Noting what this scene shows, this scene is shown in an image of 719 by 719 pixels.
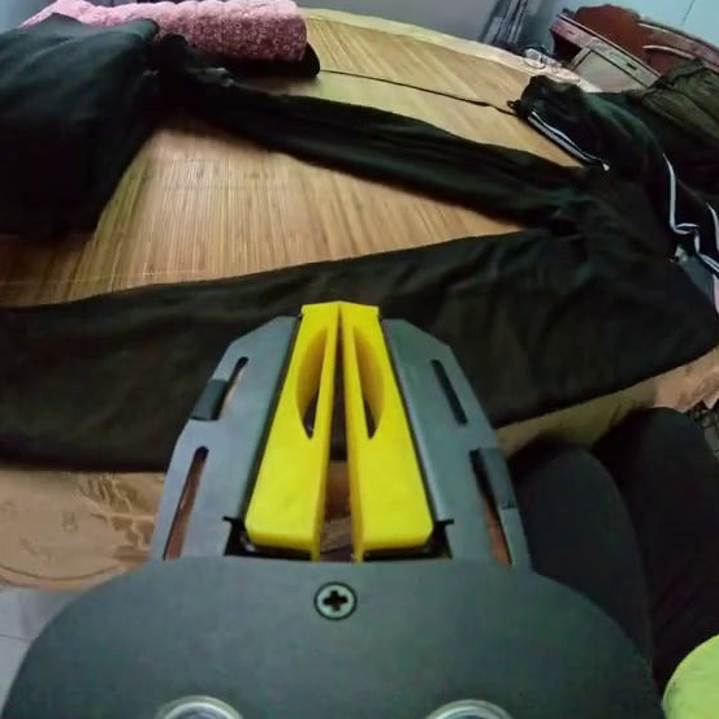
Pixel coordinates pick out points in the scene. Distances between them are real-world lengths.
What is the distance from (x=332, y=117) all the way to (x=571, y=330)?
0.464 meters

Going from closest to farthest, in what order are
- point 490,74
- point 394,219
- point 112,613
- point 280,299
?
point 112,613, point 280,299, point 394,219, point 490,74

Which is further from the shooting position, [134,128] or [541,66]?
[541,66]

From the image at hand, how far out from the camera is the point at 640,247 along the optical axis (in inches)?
21.14

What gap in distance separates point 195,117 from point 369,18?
1.352 m

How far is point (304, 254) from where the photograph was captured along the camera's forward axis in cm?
37.5

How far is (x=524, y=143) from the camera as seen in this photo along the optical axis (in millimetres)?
716

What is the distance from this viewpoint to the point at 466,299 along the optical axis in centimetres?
38.1

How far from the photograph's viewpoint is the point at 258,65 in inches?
21.92

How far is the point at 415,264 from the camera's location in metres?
0.390

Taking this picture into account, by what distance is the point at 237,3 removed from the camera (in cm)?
50.3

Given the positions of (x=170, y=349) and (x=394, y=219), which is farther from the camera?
(x=394, y=219)

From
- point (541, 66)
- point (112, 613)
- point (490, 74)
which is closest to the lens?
point (112, 613)

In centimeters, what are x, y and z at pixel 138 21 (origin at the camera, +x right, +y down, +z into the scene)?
(-33.0, -50.1, 33.2)

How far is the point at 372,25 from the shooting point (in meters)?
1.088

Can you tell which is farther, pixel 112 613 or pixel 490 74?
pixel 490 74

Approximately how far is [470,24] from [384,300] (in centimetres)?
284.5

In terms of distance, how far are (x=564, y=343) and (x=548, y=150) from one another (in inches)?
25.32

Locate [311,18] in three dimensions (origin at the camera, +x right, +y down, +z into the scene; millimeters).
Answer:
(-161, -1266, 986)

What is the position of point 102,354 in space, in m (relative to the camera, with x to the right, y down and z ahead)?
(-0.205, 0.001, 0.249)

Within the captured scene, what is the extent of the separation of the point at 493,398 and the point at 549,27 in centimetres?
298.9

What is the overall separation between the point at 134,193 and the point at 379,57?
86.7 cm

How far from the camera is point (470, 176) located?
515 mm
